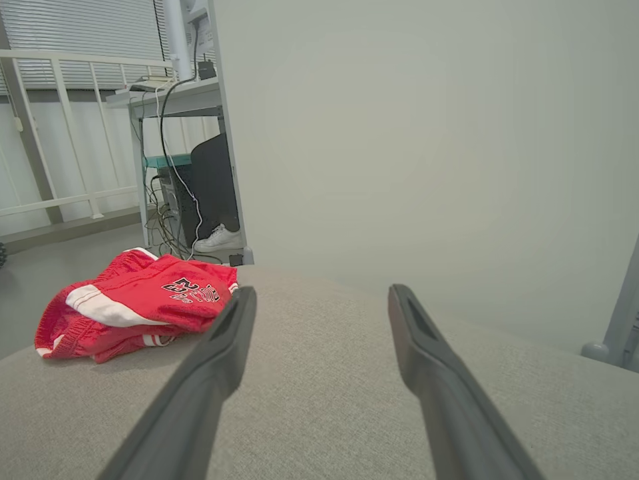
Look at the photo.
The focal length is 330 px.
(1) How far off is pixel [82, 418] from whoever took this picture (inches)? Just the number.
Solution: 10.8
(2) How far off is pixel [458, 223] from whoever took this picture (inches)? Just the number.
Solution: 25.4
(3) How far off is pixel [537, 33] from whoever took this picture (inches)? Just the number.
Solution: 19.9
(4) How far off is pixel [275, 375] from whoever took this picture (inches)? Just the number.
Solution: 12.1
